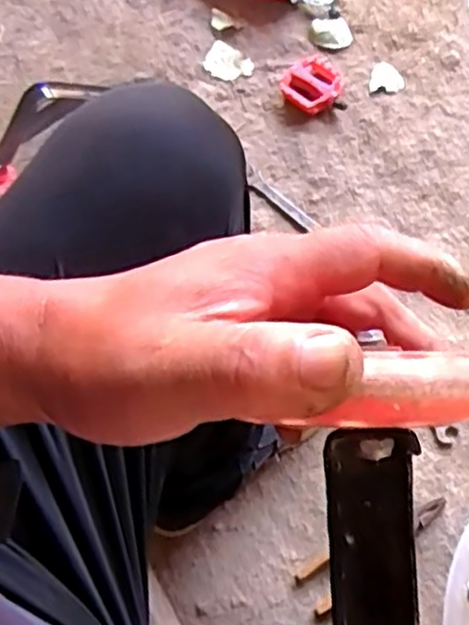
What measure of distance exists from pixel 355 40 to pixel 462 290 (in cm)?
81.1

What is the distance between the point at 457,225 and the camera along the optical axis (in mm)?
859

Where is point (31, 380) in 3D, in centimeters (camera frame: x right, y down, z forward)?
(-6.2, 2.1, 23.5)

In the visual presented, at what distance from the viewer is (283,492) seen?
2.582ft

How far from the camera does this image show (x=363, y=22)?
966mm

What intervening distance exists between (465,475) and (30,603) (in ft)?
1.79

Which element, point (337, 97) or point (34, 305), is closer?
point (34, 305)

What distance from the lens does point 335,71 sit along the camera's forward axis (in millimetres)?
935

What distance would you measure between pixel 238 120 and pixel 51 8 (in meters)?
0.36

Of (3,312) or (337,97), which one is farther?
(337,97)

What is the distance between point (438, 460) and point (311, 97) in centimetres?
49.8

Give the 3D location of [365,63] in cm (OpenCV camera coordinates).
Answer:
(18.2, -34.6, 94.0)

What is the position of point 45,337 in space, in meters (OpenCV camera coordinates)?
(-0.058, 0.007, 0.234)

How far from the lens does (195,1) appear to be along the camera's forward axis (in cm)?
103.0

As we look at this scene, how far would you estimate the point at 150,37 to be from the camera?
3.379ft

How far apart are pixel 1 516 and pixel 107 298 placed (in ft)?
0.33

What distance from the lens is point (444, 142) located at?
2.932 feet

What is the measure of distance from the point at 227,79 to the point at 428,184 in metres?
0.33

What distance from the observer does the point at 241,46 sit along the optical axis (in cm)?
100.3

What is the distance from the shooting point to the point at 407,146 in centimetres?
90.0
